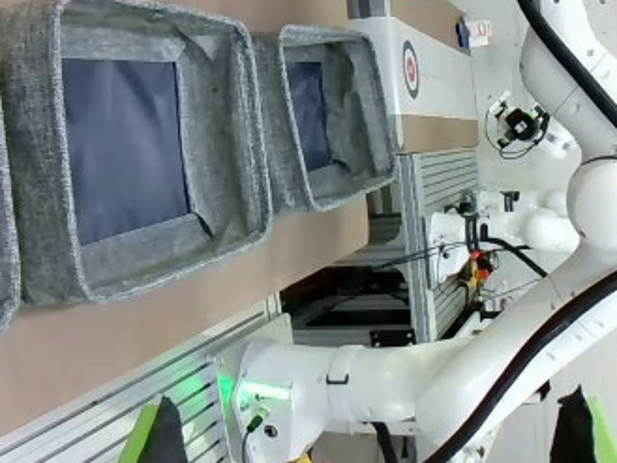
**Depth of the spot at pixel (481, 169) from the viewer? Report lengths in cm.**
330.2 cm

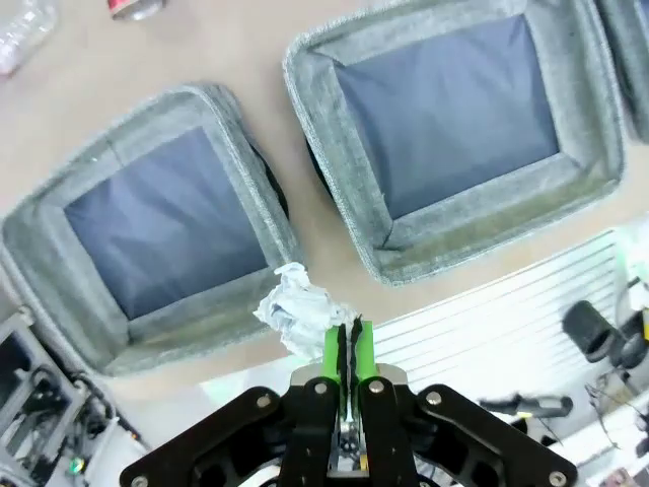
**Depth of the spot at pixel (577, 439) from the viewer? Report lengths in cm.**
62.4 cm

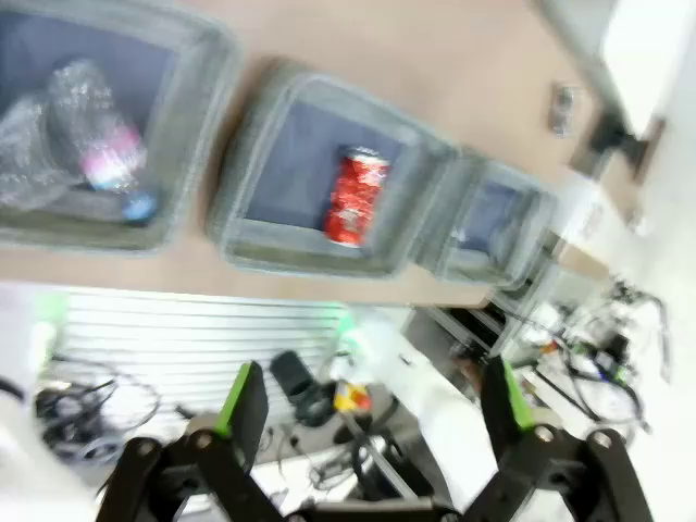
**Depth of the spot at pixel (143, 171) from the viewer? Report lengths in cm.**
36.6 cm

